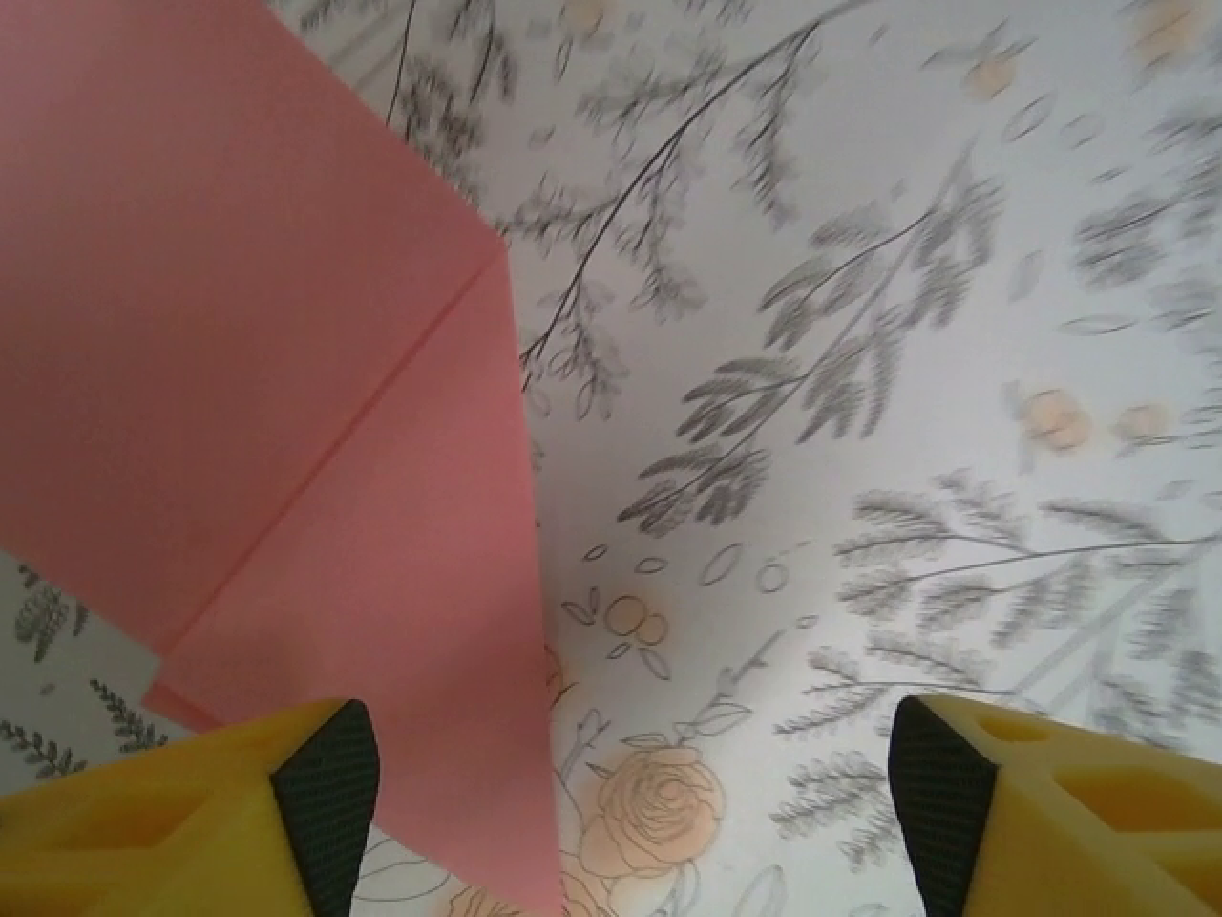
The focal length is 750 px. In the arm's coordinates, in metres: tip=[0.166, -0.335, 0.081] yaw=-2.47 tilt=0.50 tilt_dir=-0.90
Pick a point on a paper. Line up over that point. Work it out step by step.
Paper: at (999, 535)
Going straight down, the gripper lands at: (630, 635)
Offset right in the image ~ 0.080 m
Offset up in the image ~ 0.020 m
Image right, in the arm's axes = (cos(yaw), sin(yaw)) = (cos(-2.47), sin(-2.47)) = (-0.783, -0.622)
Image up, in the arm's axes = (-sin(yaw), cos(yaw)) = (0.622, -0.783)
Move = offset right * image right + offset up * image up = 0.080 * (-0.783, -0.622) + 0.020 * (0.622, -0.783) = (-0.050, -0.065) m
New position = tip + move = (0.166, -0.335) + (-0.050, -0.065) = (0.116, -0.400) m
Distance to move = sqrt((-0.050)**2 + (-0.065)**2) = 0.082 m
Already lined up (within 0.02 m)? 0.082 >= 0.02, so no
